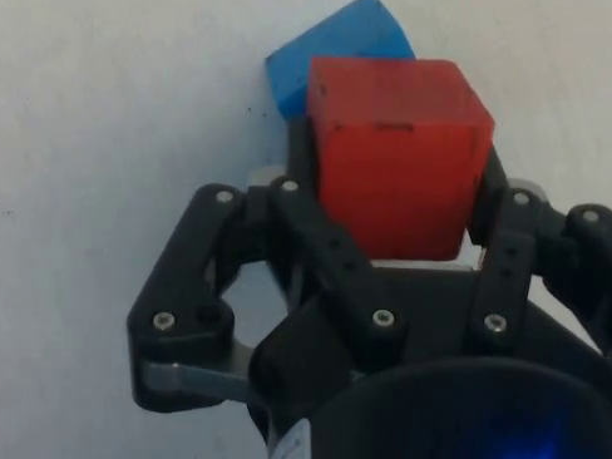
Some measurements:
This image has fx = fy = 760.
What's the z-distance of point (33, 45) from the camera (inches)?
Approx. 11.5 in
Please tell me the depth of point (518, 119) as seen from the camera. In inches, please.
Approx. 13.2 in
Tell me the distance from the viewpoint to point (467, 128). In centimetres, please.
Approx. 18.7 cm
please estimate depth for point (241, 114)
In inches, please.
Approx. 12.5 in
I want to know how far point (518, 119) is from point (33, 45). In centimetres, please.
Approx. 20.1 cm
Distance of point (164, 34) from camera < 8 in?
No
